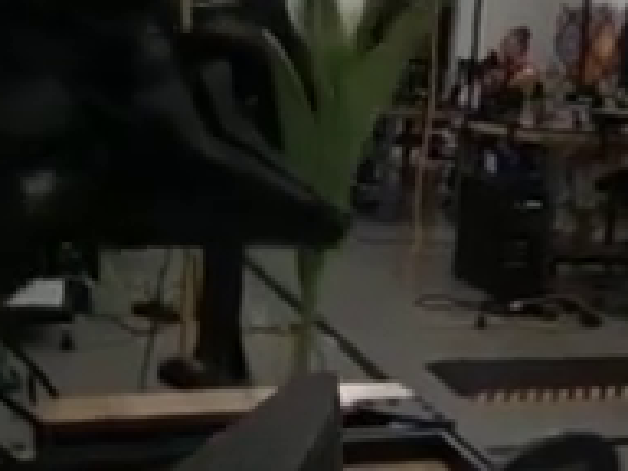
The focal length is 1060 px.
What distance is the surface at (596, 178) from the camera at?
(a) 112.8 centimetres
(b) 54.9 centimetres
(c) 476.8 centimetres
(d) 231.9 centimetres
(c) 476.8 centimetres
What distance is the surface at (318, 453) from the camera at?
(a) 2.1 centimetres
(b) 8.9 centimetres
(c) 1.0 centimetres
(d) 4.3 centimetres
(b) 8.9 centimetres
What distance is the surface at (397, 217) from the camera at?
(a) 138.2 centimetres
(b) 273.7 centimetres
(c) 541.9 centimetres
(c) 541.9 centimetres
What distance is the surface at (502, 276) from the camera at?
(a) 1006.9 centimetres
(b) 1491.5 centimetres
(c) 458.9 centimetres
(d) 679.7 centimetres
(c) 458.9 centimetres
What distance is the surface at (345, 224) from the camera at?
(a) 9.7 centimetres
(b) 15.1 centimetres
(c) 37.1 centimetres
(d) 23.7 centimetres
(c) 37.1 centimetres
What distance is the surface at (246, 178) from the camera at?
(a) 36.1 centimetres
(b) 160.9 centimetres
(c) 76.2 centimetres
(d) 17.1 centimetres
(a) 36.1 centimetres
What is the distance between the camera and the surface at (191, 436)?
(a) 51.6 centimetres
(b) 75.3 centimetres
(b) 75.3 centimetres
